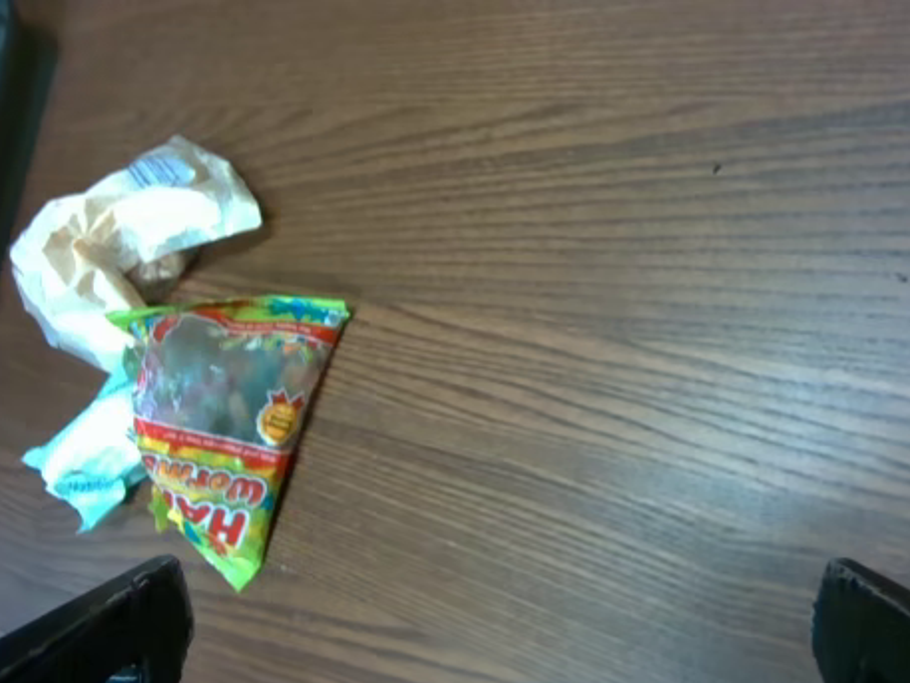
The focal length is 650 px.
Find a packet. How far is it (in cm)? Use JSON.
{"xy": [227, 359], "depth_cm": 36.3}
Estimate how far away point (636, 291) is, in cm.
30.7
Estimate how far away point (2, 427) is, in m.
0.516
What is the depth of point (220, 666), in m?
0.378
